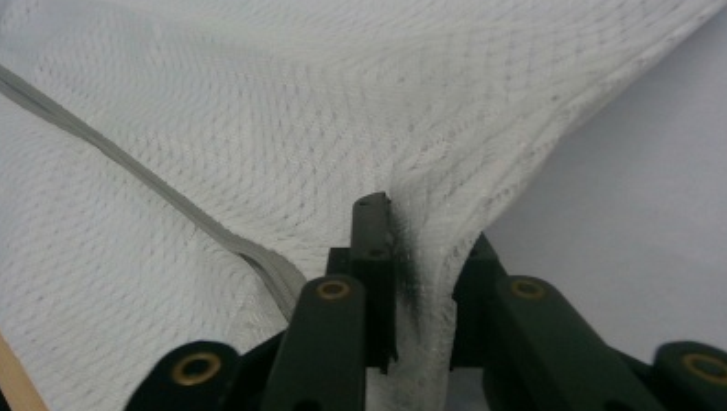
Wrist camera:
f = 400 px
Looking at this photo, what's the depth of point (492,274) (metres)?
Approximately 0.077 metres.
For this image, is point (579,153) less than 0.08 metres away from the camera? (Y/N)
N.
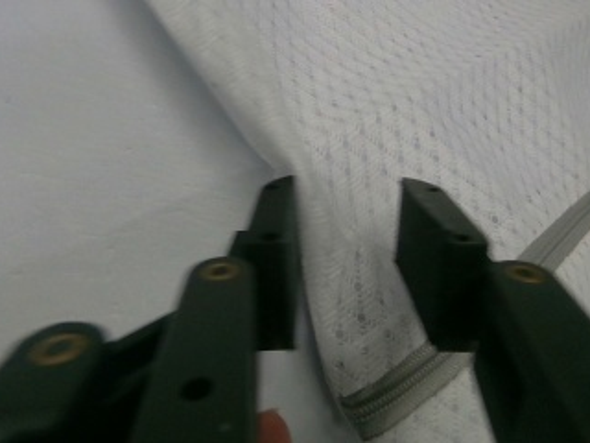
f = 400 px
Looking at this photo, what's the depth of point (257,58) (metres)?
Approximately 0.128 metres.
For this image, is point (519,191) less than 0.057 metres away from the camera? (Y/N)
N.
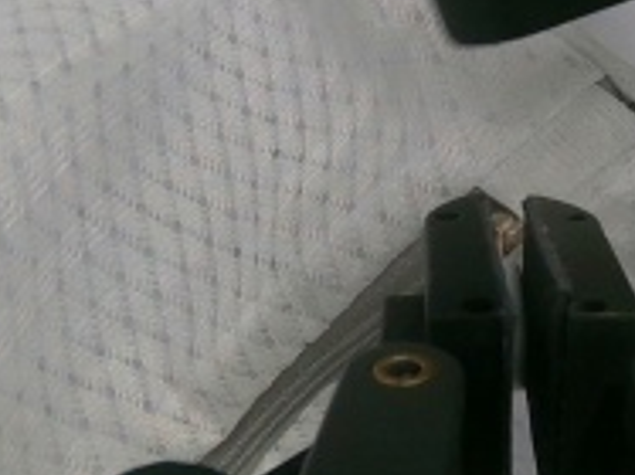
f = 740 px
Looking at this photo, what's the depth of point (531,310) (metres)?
Approximately 0.096 metres.
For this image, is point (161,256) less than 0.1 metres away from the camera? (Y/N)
N.
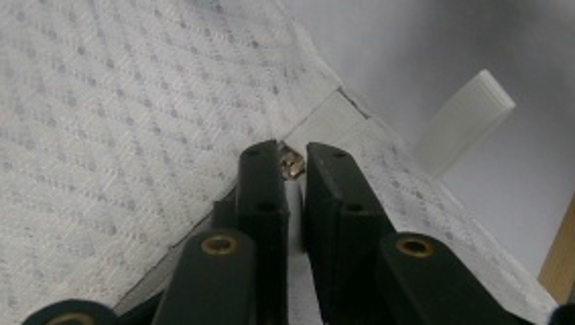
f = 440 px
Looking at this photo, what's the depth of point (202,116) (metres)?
Approximately 0.119 metres.
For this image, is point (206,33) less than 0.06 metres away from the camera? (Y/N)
N.
